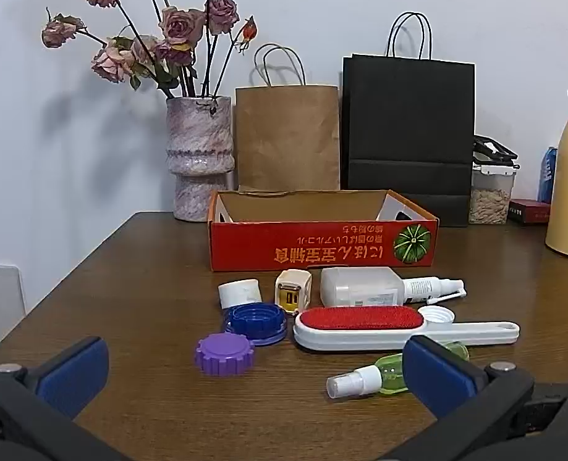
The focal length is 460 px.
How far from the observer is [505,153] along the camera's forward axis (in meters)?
0.876

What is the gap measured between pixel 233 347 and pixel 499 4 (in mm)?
939

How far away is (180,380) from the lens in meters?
0.376

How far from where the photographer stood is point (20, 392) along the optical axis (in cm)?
7.8

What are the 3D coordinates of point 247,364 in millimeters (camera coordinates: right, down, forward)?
(-32, 120, 399)

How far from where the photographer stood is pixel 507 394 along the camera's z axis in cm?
8.3

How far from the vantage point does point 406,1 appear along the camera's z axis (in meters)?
0.871

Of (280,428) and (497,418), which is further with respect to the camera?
(280,428)

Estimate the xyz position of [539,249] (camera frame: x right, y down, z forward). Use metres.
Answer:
(0.459, 0.034, 0.738)

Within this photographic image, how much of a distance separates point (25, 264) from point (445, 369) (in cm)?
113.3

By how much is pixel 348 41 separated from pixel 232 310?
66.7 cm

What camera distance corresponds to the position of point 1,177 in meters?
0.956

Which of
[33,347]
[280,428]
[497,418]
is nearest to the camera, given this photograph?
[497,418]

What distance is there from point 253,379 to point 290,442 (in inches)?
3.38

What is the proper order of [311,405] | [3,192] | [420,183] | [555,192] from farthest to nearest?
[3,192], [420,183], [555,192], [311,405]

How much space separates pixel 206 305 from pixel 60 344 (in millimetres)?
175

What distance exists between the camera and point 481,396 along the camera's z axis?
84mm

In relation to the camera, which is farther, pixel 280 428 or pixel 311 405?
pixel 311 405

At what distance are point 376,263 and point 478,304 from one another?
0.547 feet

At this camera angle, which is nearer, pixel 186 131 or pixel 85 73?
pixel 186 131

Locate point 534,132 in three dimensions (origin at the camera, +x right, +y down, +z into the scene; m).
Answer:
(0.593, -0.226, 0.953)

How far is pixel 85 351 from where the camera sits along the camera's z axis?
0.390 ft

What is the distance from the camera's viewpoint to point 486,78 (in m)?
0.919
